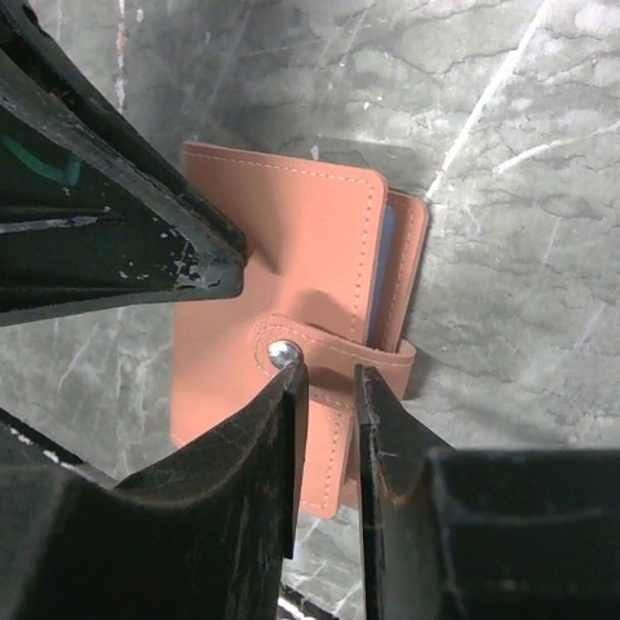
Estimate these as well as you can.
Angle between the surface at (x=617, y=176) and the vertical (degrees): 90°
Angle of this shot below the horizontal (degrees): 54°
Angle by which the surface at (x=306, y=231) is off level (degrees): 1°
